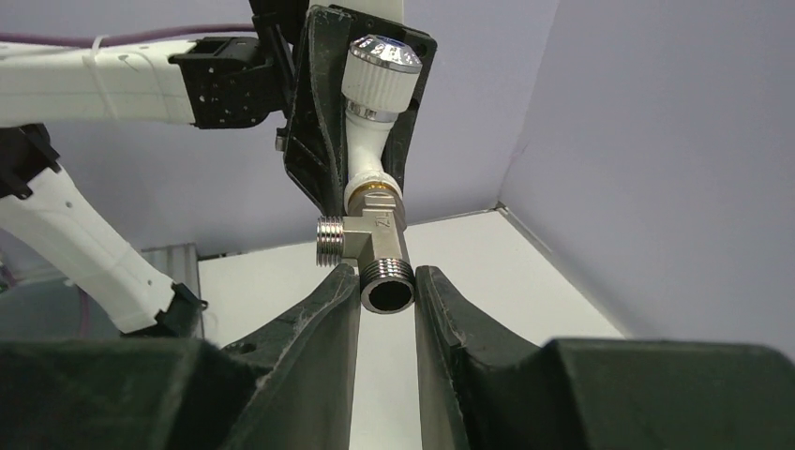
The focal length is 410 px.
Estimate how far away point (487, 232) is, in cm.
94.6
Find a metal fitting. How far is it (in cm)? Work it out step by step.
Position in the image: (360, 236)
Edge pixels: (316, 258), (405, 245)
Size in pixels = √((405 − 316)² + (258 − 245)²) = 90 px
Physical size ≈ 3.6 cm
Distance = focal length × physical size ÷ size in pixels = 410 × 3.6 ÷ 90 = 16.4 cm
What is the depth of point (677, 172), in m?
0.64
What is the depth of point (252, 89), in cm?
30.7
